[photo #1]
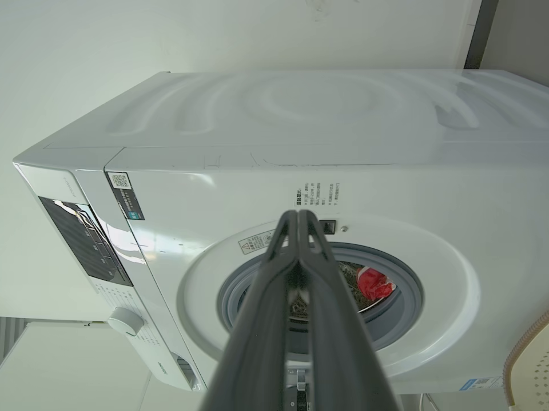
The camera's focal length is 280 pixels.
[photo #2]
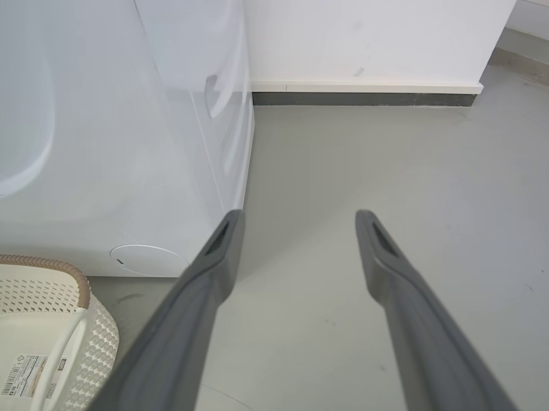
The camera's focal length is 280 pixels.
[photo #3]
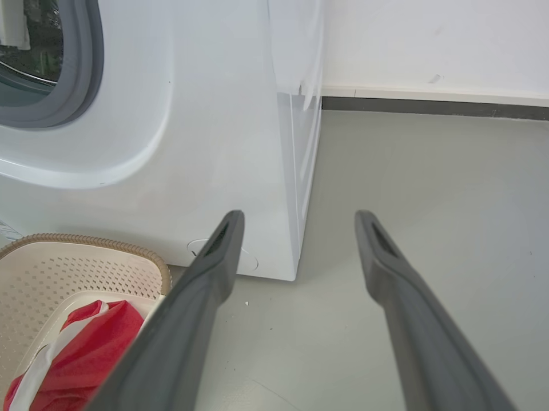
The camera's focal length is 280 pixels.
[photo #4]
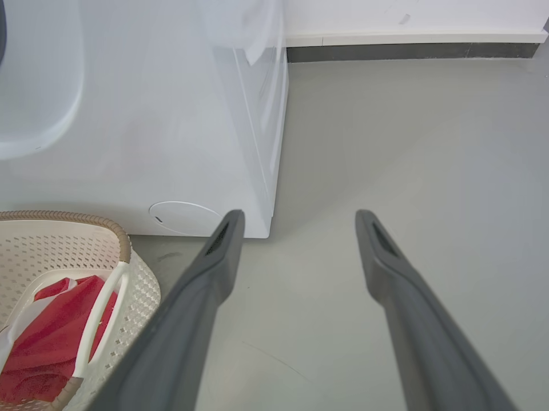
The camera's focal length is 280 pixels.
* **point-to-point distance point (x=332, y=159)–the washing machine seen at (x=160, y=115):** 40.0 cm
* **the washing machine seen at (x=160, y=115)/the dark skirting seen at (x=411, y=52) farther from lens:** the dark skirting
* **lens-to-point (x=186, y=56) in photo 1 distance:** 79.1 cm
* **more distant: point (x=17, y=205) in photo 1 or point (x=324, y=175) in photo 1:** point (x=17, y=205) in photo 1
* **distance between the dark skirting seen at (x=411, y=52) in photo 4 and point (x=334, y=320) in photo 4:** 74.1 cm
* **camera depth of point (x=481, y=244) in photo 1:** 33.8 cm
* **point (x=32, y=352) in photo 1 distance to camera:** 136.4 cm
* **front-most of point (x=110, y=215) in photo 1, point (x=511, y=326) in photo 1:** point (x=110, y=215) in photo 1
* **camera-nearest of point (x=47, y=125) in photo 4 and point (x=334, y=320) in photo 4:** point (x=47, y=125) in photo 4
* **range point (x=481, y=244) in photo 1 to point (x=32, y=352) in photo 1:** 186.6 cm
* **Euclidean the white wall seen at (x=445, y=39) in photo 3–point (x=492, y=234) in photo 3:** 48.5 cm
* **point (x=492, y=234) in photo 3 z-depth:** 52.2 cm
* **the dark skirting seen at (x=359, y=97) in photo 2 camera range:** 84.2 cm
